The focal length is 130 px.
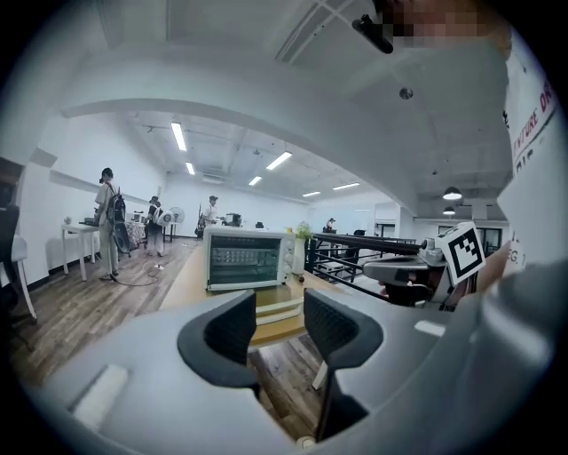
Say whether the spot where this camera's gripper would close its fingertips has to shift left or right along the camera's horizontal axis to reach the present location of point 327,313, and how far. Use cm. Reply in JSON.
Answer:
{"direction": "right", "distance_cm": 2.3}

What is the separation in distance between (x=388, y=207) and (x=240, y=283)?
6.10 m

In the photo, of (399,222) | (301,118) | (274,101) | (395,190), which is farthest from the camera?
(399,222)

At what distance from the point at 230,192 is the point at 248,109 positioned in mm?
4705

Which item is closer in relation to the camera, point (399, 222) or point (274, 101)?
point (274, 101)

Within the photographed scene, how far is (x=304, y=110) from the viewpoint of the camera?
55.59 inches

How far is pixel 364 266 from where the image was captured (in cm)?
20.4

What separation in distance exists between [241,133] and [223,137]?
0.58 m

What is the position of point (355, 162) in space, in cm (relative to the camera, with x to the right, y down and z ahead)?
(123.0, -107.0, 195.1)

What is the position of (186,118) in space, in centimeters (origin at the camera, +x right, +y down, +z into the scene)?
(-219.2, -248.0, 218.8)

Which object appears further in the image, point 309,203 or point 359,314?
point 309,203

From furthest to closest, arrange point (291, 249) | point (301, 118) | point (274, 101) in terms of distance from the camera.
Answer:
1. point (301, 118)
2. point (274, 101)
3. point (291, 249)

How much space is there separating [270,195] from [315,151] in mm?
4055

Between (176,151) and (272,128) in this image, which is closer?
(272,128)

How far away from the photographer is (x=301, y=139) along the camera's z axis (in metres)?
1.52

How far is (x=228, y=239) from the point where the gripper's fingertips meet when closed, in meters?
0.48

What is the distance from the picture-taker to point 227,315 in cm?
7.4

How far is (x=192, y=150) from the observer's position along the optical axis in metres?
3.60

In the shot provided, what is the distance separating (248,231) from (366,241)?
36.28 inches

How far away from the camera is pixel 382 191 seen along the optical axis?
2923 mm

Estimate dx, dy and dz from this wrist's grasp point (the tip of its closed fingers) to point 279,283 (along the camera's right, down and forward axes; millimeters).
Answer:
(-22, 231, 526)

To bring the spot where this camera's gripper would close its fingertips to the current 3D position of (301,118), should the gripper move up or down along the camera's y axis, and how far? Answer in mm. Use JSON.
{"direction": "up", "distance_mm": 1406}

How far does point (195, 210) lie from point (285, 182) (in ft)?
13.21

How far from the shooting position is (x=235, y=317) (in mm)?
81

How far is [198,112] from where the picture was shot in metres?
1.00

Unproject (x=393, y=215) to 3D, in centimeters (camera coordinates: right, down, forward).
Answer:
(443.1, -41.9, 440.0)

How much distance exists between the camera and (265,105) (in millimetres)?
1195
